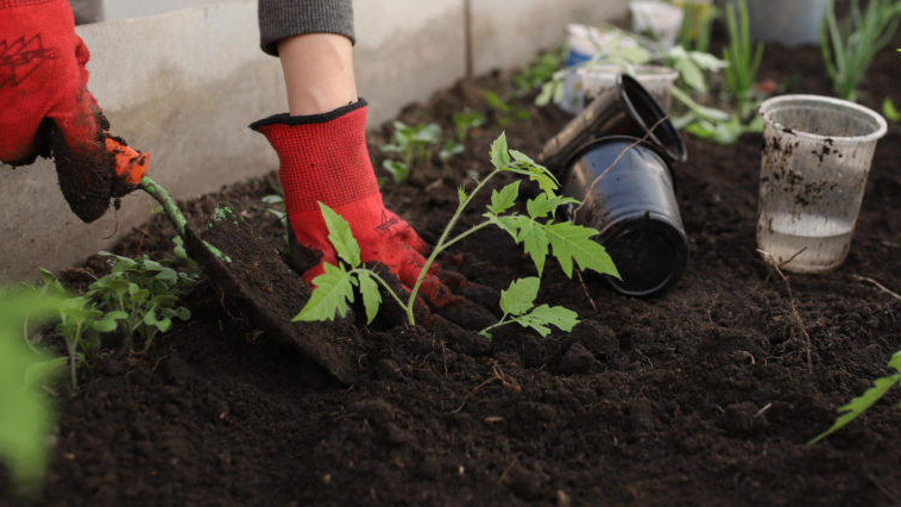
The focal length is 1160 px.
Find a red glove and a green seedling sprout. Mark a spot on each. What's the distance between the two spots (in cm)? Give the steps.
Red glove: pixel (356, 200), depth: about 72.3 cm
Green seedling sprout: pixel (496, 214), depth: about 65.8 cm
Offset across the image: about 9.0 cm
Depth offset = 72.3 - 65.8 = 6.5 cm
Straight-line distance = sqrt(offset across the image^2 + depth offset^2) = sqrt(9.0^2 + 6.5^2) = 11.1 cm
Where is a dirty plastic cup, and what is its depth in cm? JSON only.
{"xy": [813, 177], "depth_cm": 78.2}
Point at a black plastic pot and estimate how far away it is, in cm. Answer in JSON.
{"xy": [630, 212], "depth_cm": 73.7}
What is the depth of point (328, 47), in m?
0.722
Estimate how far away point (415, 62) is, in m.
1.146
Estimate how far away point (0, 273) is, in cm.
71.7
